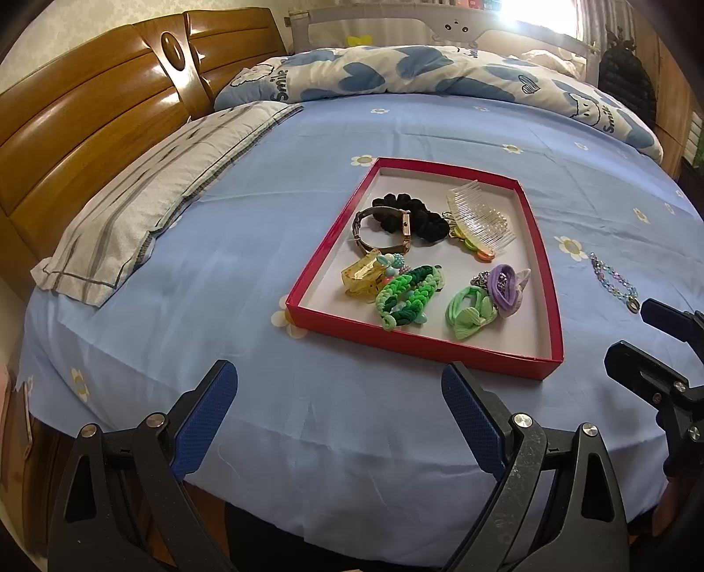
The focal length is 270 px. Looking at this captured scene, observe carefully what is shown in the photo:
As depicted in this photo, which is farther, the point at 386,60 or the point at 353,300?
the point at 386,60

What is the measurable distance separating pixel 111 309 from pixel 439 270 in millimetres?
384

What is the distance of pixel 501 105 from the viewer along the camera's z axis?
0.61 m

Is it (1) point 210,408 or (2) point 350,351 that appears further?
(2) point 350,351

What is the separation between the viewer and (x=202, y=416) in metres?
0.08

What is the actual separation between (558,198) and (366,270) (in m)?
0.36

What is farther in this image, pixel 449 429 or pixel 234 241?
pixel 234 241

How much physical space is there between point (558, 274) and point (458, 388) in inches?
9.07

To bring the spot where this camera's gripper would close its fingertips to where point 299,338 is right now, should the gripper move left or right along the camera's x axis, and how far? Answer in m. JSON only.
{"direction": "left", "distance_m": 0.031}

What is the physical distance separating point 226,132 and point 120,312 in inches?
17.79

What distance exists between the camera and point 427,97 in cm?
67.4

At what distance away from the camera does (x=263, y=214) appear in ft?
1.12

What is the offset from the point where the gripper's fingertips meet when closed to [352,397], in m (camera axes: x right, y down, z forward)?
(0.009, 0.038, 0.045)

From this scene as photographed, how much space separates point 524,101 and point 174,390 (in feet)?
3.65

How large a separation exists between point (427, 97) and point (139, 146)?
91.3 cm

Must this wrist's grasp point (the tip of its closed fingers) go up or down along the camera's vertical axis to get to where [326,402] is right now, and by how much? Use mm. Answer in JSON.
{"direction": "down", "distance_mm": 42}

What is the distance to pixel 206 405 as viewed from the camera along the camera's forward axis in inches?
3.22

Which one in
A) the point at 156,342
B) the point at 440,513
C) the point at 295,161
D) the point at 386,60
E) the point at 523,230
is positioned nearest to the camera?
the point at 440,513

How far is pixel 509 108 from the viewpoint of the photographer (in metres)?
0.60

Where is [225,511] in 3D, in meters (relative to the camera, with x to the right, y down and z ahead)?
(-0.080, 0.156, 0.132)

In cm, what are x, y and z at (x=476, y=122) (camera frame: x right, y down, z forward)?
(33.2, -40.6, 50.8)

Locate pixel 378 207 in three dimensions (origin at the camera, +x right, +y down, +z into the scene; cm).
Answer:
(4.1, -8.8, 27.8)

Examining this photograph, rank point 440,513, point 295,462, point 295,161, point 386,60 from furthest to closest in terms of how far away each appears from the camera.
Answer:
point 386,60
point 295,161
point 295,462
point 440,513

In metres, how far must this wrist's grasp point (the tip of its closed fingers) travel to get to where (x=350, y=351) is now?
0.07

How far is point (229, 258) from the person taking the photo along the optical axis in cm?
29.2

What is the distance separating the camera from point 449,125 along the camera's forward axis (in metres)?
0.50

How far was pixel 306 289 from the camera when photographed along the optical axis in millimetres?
226
